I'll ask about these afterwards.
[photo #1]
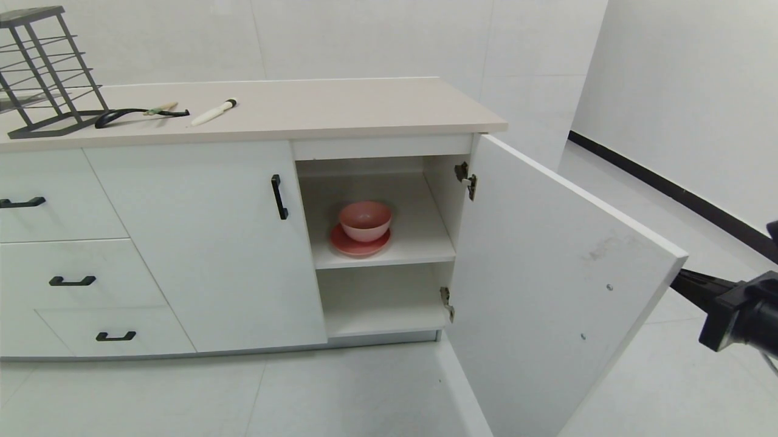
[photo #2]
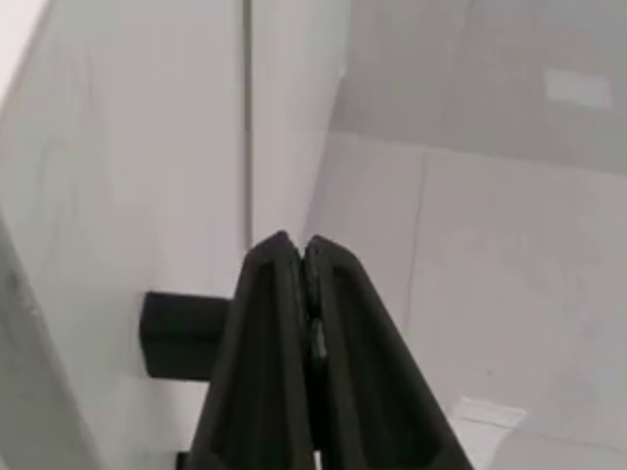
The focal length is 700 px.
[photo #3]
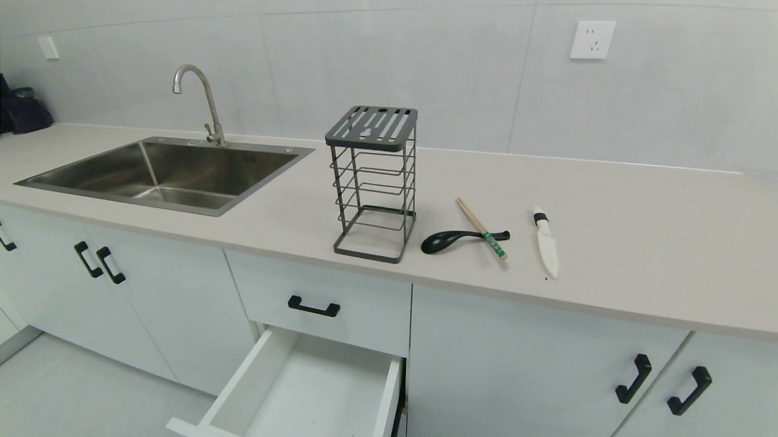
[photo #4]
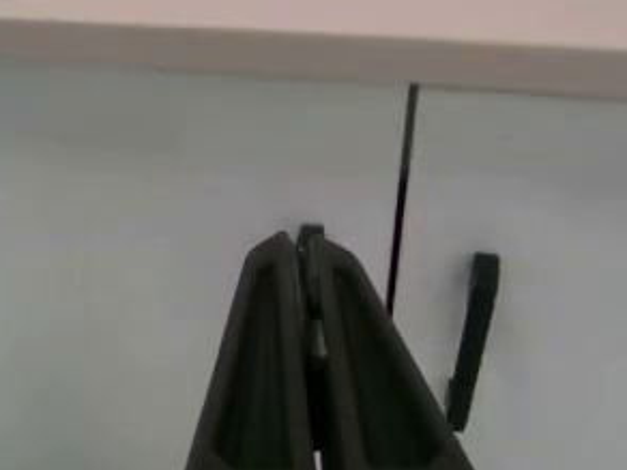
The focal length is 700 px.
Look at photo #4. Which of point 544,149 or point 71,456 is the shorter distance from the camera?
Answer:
I'd say point 544,149.
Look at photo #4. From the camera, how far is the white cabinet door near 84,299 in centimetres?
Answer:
The depth is 38.1 centimeters.
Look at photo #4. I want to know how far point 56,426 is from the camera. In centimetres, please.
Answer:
46.3 centimeters.
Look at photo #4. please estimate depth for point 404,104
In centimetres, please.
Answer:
It's 28.1 centimeters away.
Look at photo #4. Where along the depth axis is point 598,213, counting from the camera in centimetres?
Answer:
Close to 28.8 centimeters.
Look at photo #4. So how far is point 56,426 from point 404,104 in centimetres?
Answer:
Roughly 33.7 centimeters in a straight line.
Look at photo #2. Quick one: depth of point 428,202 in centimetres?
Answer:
Close to 107.1 centimeters.
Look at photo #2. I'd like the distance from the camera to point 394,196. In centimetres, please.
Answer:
Around 107.8 centimeters.
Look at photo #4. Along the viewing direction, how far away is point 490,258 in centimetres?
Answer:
The depth is 29.8 centimeters.
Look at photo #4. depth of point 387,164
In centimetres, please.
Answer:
Approximately 29.4 centimeters.
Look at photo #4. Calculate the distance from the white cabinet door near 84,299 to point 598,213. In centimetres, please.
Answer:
It's about 26.4 centimeters.
